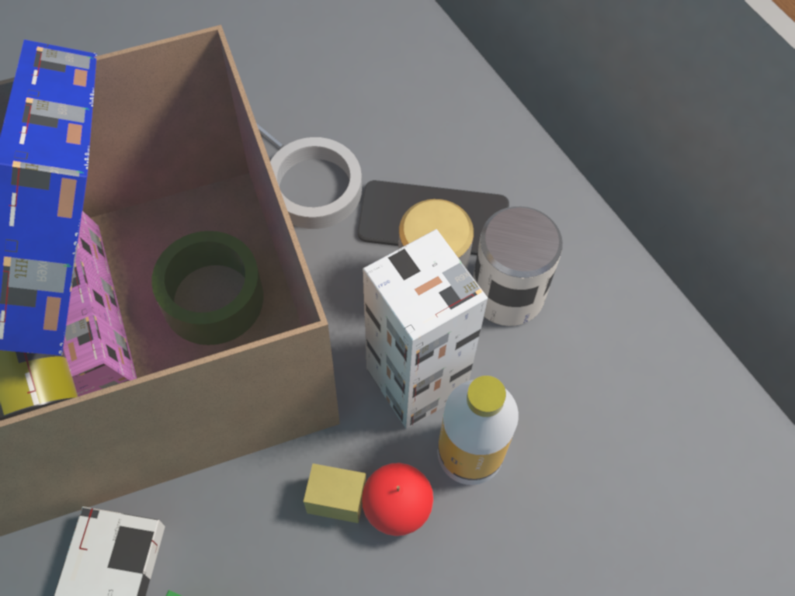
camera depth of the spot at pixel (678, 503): 85.5 cm
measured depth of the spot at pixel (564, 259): 96.6 cm
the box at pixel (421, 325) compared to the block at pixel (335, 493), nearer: The box
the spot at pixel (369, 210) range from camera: 97.9 cm
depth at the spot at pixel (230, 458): 86.1 cm
